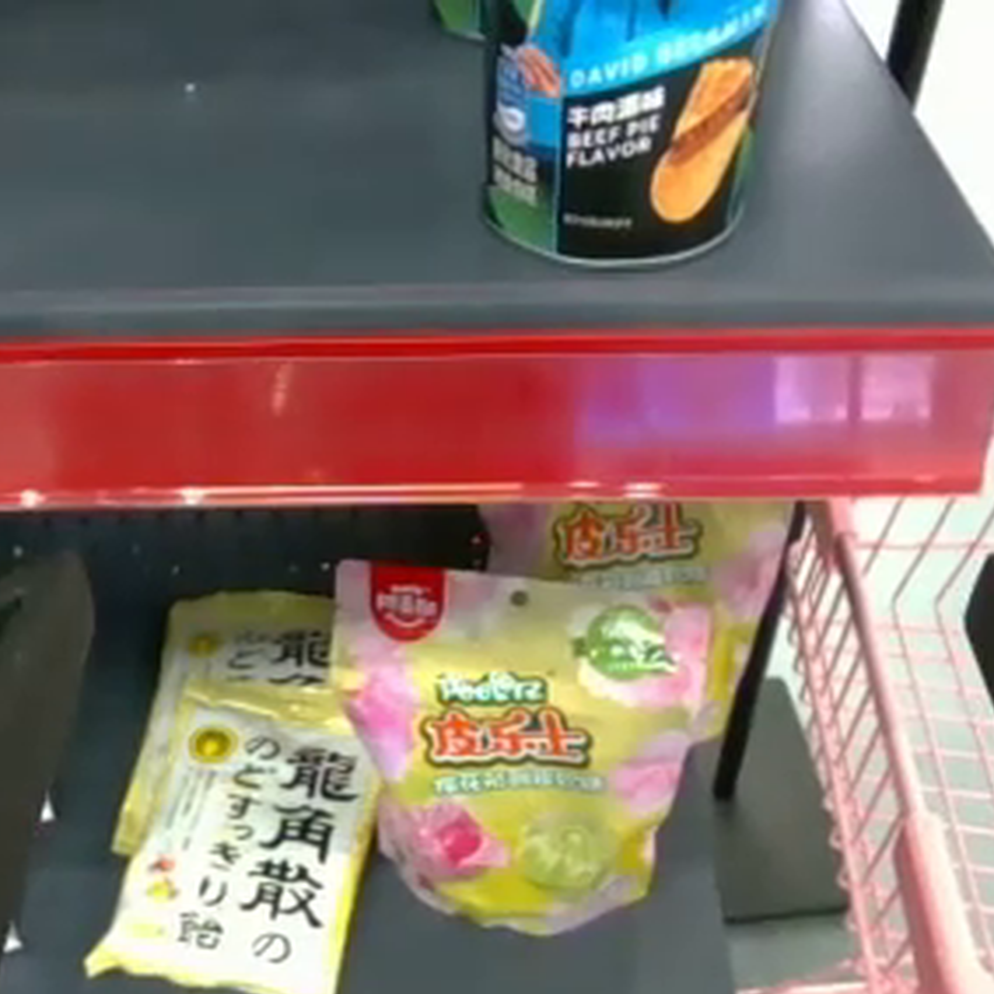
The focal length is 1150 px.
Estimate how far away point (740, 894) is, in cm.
113.8
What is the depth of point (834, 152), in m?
0.307
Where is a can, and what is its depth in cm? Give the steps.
Position in the image: (624, 75)
Edges: (491, 133), (750, 133)
Apparent span = 750 - 491 = 259 px
Real span ≈ 5.9 cm
Distance from the camera = focal length · real span / apparent span = 1150 · 5.9 / 259 = 26.2 cm
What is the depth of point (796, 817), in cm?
118.5
